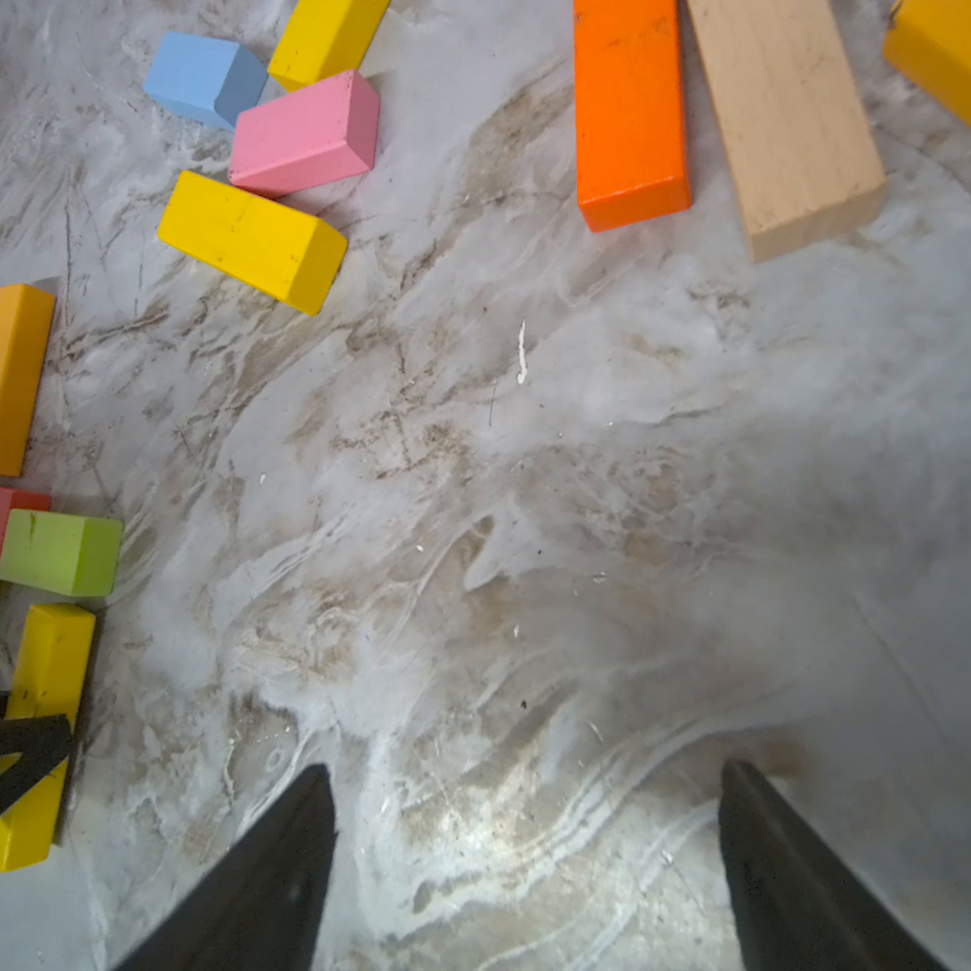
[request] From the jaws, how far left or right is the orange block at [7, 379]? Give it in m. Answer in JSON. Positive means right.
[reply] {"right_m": -0.258}
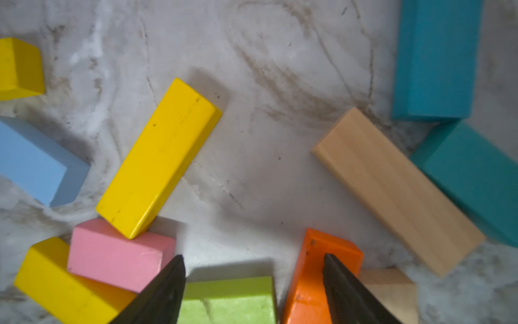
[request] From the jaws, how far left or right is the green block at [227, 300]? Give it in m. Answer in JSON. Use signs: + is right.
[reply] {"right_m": -0.017}
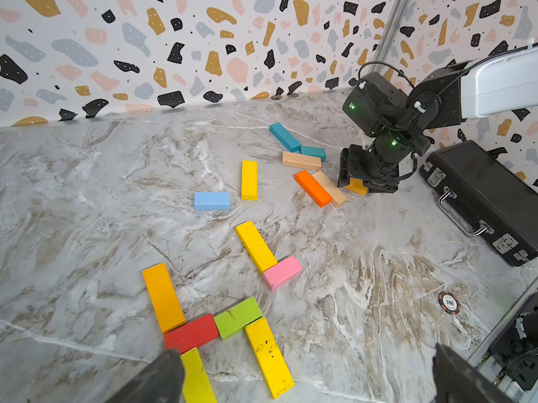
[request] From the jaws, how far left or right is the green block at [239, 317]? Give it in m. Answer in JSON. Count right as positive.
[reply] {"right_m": -0.092}
